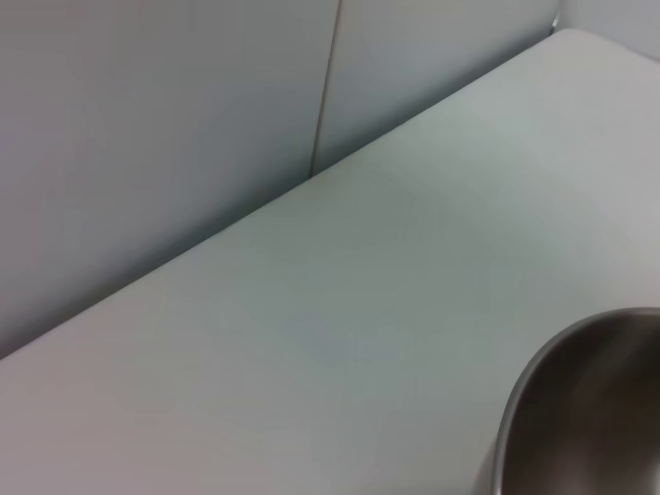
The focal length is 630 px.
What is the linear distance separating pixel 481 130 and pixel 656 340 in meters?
0.274

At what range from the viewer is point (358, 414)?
12.06 inches

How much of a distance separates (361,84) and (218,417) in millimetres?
258

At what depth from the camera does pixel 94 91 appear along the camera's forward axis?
271mm

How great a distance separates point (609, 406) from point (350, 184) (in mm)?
222

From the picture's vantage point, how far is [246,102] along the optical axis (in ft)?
1.168

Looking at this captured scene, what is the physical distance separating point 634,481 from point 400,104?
33.0 centimetres

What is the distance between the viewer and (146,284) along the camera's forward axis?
34.2cm

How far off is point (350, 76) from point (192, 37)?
6.08 inches

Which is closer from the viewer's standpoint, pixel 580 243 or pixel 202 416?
pixel 202 416

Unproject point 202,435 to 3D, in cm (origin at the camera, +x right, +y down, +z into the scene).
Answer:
(-5.5, 8.5, 28.8)

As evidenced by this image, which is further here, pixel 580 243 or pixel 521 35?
pixel 521 35

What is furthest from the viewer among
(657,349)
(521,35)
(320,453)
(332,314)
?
(521,35)

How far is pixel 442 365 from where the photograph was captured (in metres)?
0.333

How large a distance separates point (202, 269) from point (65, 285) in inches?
2.80

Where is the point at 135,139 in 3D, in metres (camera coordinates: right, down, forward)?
(-0.091, -0.054, 0.306)

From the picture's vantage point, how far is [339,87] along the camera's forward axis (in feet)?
1.393

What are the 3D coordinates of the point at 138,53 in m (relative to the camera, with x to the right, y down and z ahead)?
(-0.081, -0.086, 0.277)

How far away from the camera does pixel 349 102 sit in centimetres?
44.5

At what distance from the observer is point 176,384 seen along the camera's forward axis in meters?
0.304

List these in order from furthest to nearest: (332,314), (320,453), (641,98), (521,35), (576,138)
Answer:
(521,35) → (641,98) → (576,138) → (332,314) → (320,453)

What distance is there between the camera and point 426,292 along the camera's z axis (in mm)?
368
